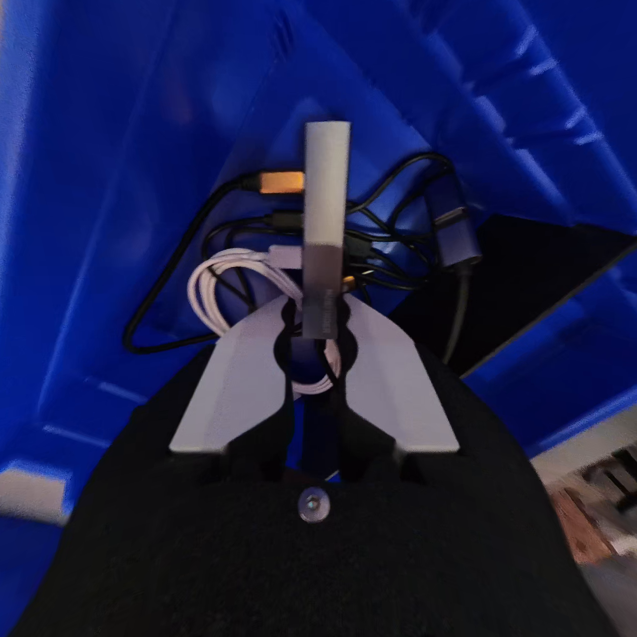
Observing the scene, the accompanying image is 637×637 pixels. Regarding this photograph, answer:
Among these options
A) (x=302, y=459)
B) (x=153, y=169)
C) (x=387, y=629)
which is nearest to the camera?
(x=387, y=629)

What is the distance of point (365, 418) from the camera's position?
6.8cm

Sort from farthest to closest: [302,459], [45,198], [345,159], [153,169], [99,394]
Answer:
[302,459], [99,394], [345,159], [153,169], [45,198]

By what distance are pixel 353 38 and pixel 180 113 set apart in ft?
0.24

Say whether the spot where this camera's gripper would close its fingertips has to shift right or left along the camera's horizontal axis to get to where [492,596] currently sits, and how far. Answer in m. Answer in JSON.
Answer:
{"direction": "right", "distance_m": 0.027}

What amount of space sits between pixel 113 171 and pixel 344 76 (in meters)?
0.11

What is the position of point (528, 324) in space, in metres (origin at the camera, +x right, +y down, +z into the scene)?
(0.079, 0.002, 0.101)

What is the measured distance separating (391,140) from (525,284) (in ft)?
0.30

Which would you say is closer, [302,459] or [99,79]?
[99,79]

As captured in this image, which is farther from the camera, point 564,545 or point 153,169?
point 153,169

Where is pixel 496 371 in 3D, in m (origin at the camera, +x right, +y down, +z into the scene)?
(0.144, 0.043, 0.217)

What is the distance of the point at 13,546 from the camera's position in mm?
309

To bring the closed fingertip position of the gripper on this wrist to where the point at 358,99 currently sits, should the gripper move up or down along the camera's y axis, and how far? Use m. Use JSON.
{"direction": "up", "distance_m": 0.092}

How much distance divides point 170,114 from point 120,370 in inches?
5.25

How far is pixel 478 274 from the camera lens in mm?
133

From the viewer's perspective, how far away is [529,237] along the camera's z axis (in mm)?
120

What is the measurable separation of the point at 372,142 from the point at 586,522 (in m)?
2.43

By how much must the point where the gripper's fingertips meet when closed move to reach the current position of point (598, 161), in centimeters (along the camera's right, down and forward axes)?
(8.1, -3.4, -6.7)

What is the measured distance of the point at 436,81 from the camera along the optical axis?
91 mm

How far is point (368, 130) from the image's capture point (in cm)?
13.0

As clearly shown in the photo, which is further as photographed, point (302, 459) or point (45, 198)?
point (302, 459)

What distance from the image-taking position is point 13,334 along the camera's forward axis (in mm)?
74

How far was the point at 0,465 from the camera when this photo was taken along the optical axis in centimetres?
10.2

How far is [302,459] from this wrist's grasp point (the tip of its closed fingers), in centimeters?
11.0

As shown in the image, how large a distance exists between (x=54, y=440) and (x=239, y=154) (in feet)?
0.51

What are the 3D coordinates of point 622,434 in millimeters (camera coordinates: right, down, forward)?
(317, 121, 278)

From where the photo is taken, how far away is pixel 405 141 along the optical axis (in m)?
0.13
